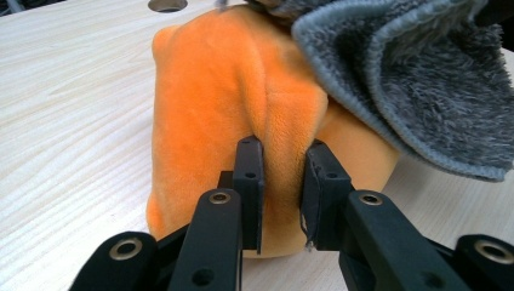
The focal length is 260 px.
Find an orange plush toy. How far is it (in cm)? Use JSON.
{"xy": [238, 89], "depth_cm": 9.4}
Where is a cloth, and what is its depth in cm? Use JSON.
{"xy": [405, 62], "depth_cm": 12.6}
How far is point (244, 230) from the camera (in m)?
0.078
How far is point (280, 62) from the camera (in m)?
0.093
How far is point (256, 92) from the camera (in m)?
0.090
